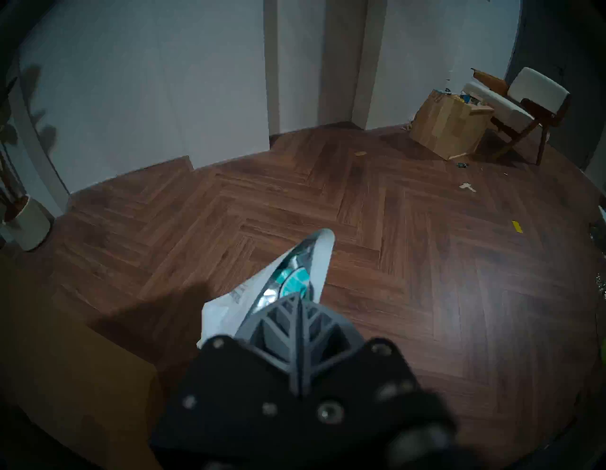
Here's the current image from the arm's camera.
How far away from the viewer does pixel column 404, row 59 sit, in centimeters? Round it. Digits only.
144
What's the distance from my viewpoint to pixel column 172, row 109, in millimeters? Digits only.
1197
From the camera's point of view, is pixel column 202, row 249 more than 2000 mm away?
no
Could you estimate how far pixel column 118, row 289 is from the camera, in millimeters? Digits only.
786
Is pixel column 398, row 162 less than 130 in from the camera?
yes
